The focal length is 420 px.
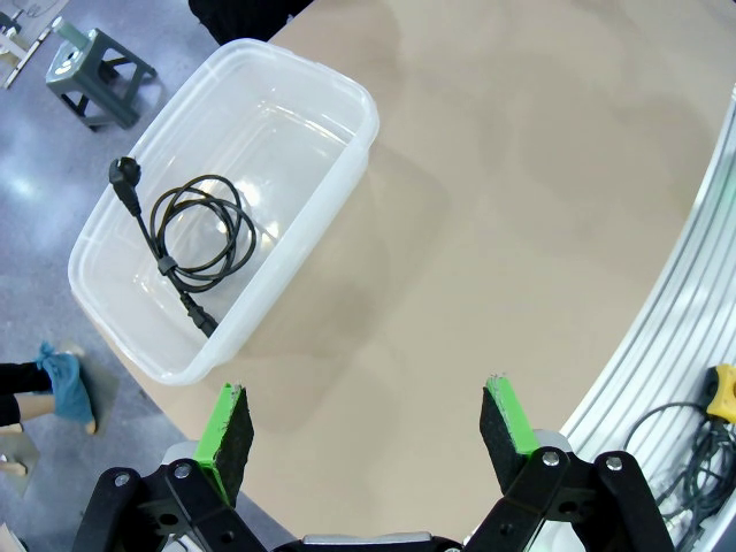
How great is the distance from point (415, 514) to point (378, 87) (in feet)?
1.652

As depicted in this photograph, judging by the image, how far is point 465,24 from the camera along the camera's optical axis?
1.595ft

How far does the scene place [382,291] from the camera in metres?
0.445

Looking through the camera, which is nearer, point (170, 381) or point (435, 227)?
point (170, 381)

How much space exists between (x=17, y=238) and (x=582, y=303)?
92.84 inches

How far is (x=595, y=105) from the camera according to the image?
1.469 ft

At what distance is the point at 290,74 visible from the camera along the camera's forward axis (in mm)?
404

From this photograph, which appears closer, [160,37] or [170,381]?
[170,381]

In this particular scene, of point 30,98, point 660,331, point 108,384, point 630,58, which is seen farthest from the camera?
point 30,98

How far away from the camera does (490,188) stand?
17.63 inches

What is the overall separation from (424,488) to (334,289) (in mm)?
238

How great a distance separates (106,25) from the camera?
1.774 metres

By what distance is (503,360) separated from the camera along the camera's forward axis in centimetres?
41.8

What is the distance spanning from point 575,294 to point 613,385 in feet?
0.728

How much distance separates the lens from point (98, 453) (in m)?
1.380

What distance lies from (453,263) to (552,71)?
0.982ft

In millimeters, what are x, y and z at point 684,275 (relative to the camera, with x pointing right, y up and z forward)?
(516, 14, 535)

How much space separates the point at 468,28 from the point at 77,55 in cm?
158.4

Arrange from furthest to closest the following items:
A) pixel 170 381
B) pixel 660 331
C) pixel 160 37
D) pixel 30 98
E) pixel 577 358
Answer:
pixel 30 98, pixel 160 37, pixel 660 331, pixel 577 358, pixel 170 381

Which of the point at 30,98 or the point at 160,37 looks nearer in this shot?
the point at 160,37

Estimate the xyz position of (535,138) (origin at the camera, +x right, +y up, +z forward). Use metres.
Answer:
(0.203, 0.174, 0.450)

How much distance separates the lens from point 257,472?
0.430m

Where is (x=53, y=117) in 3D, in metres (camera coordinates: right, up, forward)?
(-1.709, 0.909, 1.694)
